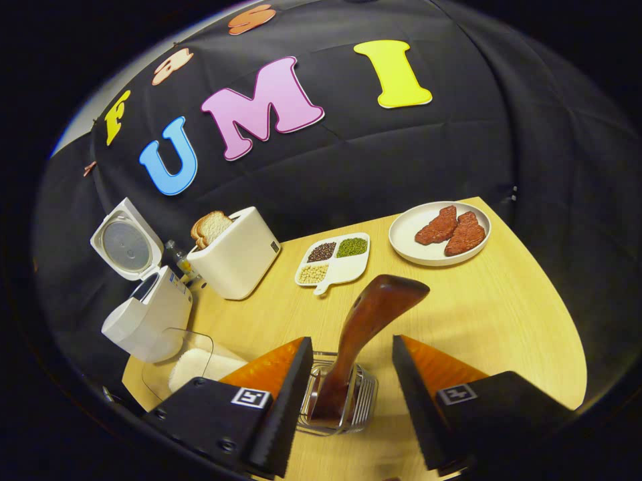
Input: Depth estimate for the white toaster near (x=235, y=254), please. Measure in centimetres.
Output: 46.7 cm
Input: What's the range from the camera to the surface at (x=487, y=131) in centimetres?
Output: 41.8 cm
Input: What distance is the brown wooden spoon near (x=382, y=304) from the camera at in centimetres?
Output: 9.8 cm
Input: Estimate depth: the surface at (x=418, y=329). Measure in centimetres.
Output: 23.5 cm
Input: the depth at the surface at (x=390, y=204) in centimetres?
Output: 63.4 cm
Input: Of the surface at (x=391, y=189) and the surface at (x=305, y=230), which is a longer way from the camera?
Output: the surface at (x=305, y=230)
